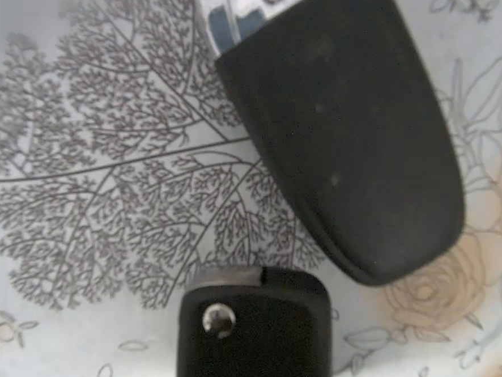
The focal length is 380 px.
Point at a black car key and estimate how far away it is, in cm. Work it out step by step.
Pixel: (321, 69)
Endpoints: (248, 131), (416, 51)
Size in the image = sqrt((416 - 248)^2 + (131 - 51)^2) = 186 px
True size ≈ 3.8 cm
Distance = focal length * true size / size in the image = 380 * 3.8 / 186 = 7.8 cm
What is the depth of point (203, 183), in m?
0.097
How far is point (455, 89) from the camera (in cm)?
9.2
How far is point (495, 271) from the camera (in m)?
0.100
